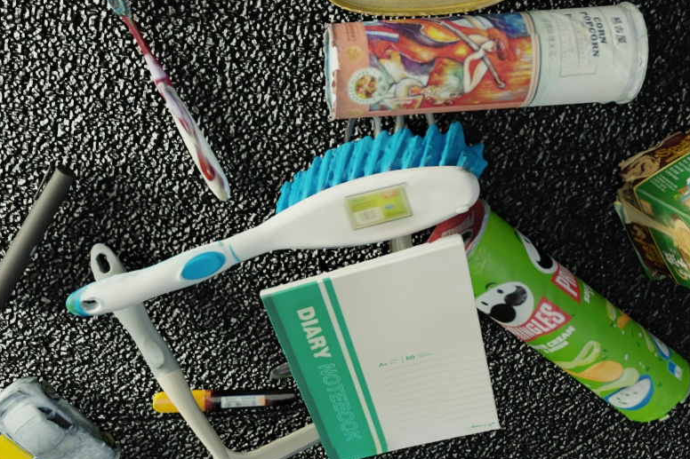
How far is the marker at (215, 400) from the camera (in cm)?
70.0
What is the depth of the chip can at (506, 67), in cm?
58.1
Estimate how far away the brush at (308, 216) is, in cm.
60.1
